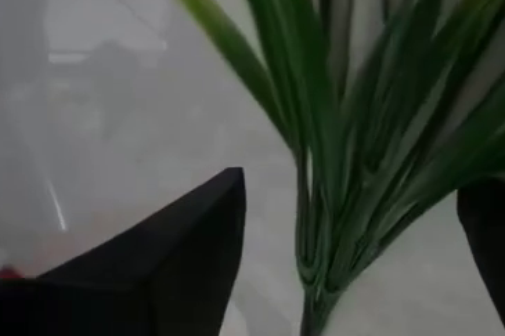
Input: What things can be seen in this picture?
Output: A bunch of long green leaves, two black gripper fingers, a pale shiny surface and a bit of something red at the left edge.
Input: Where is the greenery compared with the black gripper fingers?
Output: Between the two fingers
Input: How far back from the lens is the stem @ x=327, y=162?
Output: 4.9 inches
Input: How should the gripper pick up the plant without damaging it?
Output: Close gently around the narrow bundled part near the bottom, where the leaves come together, rather than pulling on the loose blades.
Input: How far do the fingertips need to slide left or right to match up with the stem @ x=327, y=162?
Output: 0.3 inches to the left
